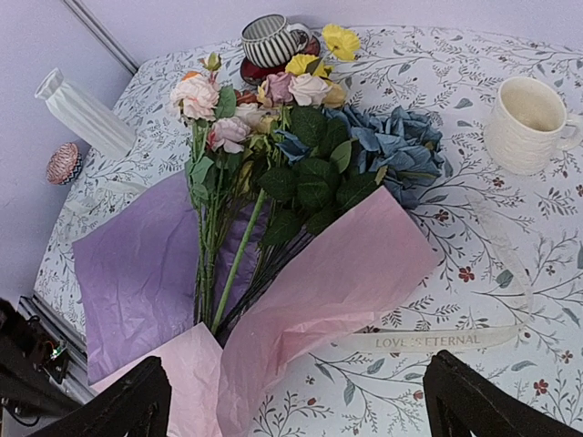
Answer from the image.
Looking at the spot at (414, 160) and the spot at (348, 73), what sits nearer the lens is the spot at (414, 160).
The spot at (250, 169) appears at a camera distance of 41 centimeters.
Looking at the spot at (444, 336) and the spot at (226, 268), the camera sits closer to the spot at (444, 336).
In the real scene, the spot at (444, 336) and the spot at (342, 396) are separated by 13 centimeters, point to point.
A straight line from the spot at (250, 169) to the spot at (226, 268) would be 14 centimeters long.
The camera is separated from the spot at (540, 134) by 25 centimeters.
